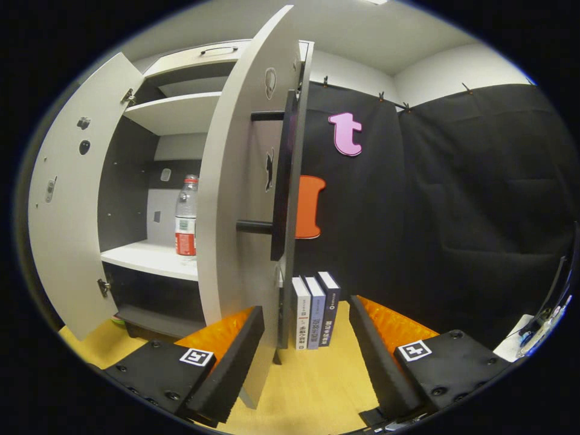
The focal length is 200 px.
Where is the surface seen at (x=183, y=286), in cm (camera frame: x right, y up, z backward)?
(-44.6, -31.9, -66.2)

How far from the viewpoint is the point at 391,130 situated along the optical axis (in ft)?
3.33

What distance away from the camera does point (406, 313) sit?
878 millimetres

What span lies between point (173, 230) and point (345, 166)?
0.90 m

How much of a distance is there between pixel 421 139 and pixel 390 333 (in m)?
1.28

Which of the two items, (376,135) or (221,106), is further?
(376,135)

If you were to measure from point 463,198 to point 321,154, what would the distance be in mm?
794

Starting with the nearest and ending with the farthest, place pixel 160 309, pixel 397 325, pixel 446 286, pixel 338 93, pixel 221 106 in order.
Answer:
pixel 397 325, pixel 221 106, pixel 160 309, pixel 446 286, pixel 338 93

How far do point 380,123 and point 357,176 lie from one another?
1.568ft

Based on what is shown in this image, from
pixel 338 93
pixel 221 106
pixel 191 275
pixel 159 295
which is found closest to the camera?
pixel 221 106

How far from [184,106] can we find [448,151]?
1205 mm

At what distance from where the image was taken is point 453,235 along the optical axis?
0.70m

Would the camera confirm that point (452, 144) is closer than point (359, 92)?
Yes

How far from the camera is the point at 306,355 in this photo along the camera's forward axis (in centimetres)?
52.4

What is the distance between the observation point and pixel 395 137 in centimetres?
101.8

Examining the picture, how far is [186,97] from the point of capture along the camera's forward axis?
1.186ft

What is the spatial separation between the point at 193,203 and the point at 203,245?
366 mm

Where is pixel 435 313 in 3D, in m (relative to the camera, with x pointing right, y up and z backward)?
(0.776, -0.580, -0.685)

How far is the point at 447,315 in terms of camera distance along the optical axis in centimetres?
61.1

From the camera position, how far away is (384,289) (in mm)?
1042

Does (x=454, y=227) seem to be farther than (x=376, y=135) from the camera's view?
No

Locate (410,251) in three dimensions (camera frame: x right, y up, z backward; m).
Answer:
(0.709, -0.225, -0.961)

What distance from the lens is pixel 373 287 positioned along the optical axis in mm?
1038
